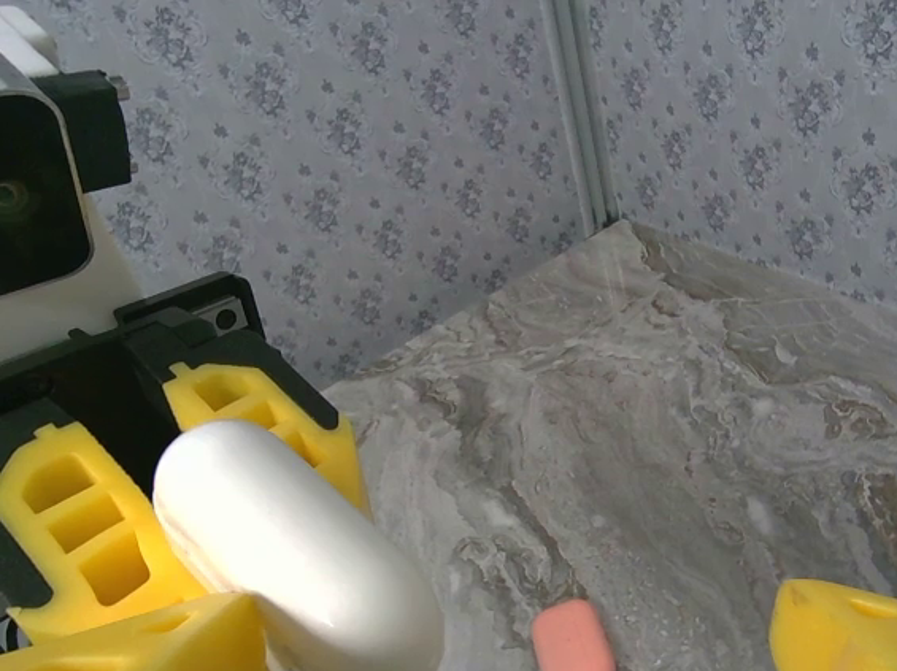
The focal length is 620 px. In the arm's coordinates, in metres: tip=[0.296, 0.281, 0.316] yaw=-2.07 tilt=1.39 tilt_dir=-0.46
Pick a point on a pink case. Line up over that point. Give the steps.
Pink case: at (572, 651)
Spot straight below the gripper: below the picture
Error right in the picture ≈ -0.028 m
Error up in the picture ≈ 0.151 m
Picture right, in the arm's axes = (cos(yaw), sin(yaw)) = (cos(-2.07), sin(-2.07)) = (-0.479, -0.878)
Picture up, in the arm's axes = (-sin(yaw), cos(yaw)) = (0.878, -0.479)
Move = error right × picture right + error up × picture up = -0.028 × (-0.479, -0.878) + 0.151 × (0.878, -0.479) = (0.146, -0.048) m
Target = tip + move = (0.296, 0.281) + (0.146, -0.048) = (0.442, 0.233) m
Distance to move = √(0.146² + (-0.048)²) = 0.154 m
Already lined up (within 0.02 m)? 0.154 ≥ 0.02, so no
